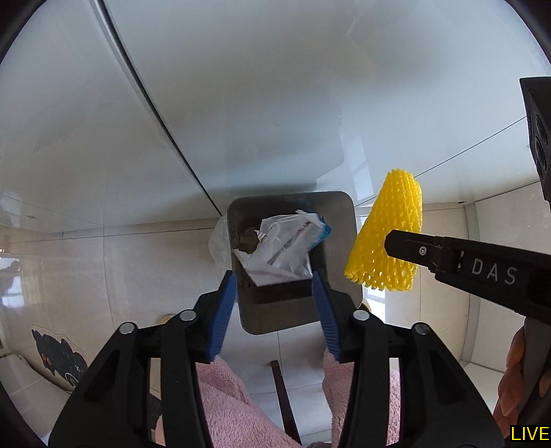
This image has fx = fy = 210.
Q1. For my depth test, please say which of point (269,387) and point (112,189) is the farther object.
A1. Point (269,387)

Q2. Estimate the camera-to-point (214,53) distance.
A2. Approximately 84 millimeters

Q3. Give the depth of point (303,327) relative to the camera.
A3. Approximately 600 millimeters

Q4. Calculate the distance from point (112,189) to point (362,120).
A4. Approximately 338 millimeters

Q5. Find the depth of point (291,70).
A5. Approximately 104 millimeters

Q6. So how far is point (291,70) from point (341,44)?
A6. Approximately 35 millimeters

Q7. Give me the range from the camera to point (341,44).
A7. Approximately 82 millimeters

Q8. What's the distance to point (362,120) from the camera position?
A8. Approximately 163 millimeters

